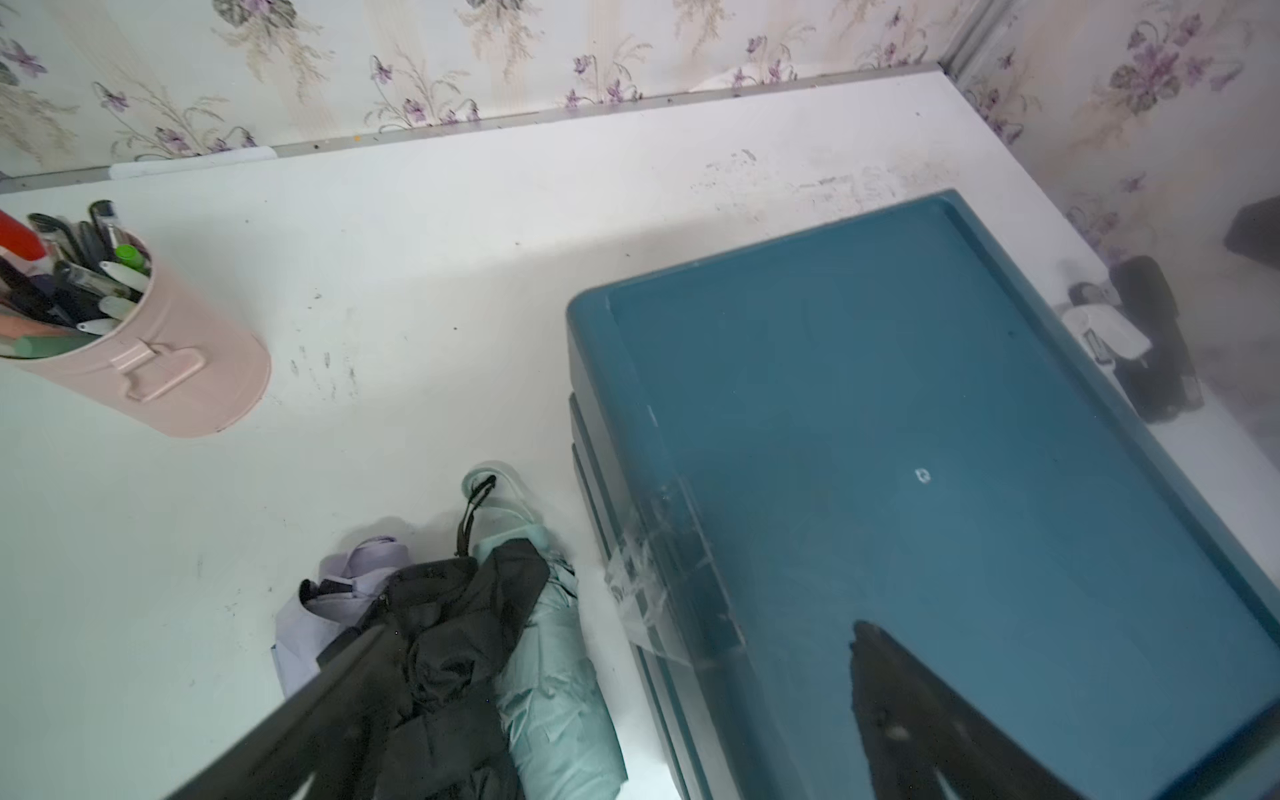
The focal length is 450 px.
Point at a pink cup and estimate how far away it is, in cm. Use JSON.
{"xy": [180, 368], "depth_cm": 29.6}
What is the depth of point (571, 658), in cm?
27.3
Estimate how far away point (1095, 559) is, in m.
0.149
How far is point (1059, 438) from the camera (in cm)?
16.3
